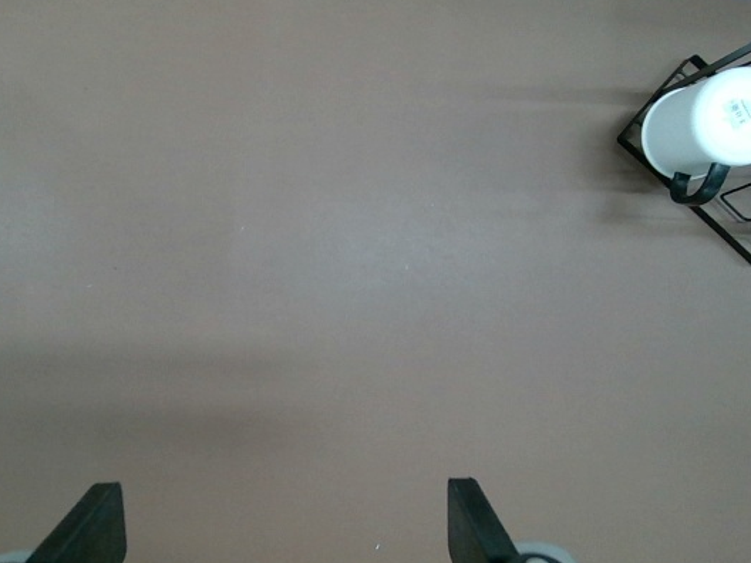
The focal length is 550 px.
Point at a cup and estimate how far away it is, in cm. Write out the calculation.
Pixel: (711, 125)
Opposite edges: (691, 86), (741, 164)
Span in pixels = sqrt((741 - 691)^2 + (164 - 86)^2) = 93 px
Real span ≈ 8.5 cm
Distance from the camera = focal length * real span / span in pixels = 550 * 8.5 / 93 = 50.3 cm
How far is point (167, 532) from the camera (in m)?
0.62
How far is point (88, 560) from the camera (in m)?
0.13
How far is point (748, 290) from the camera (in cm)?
63.3
